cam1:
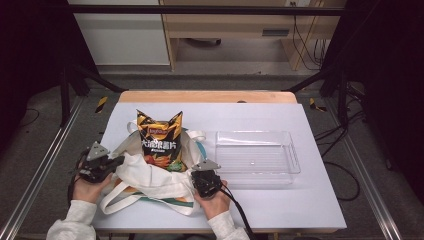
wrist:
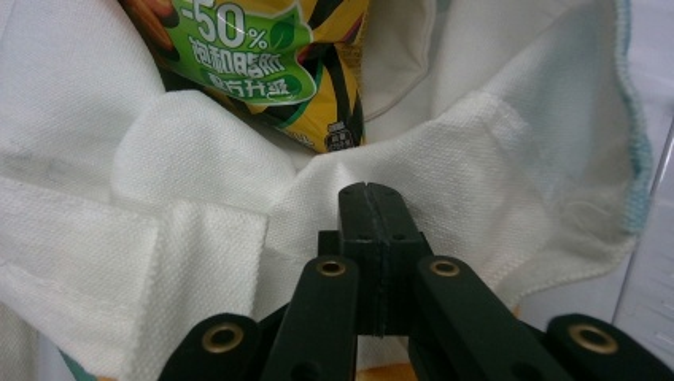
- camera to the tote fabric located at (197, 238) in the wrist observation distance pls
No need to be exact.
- Approx. 4 inches
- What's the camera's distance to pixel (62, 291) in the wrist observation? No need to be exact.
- Approx. 4 inches
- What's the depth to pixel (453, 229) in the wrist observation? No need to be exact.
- Approx. 4 inches
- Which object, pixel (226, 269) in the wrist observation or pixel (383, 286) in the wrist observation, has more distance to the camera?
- Pixel (226, 269) in the wrist observation
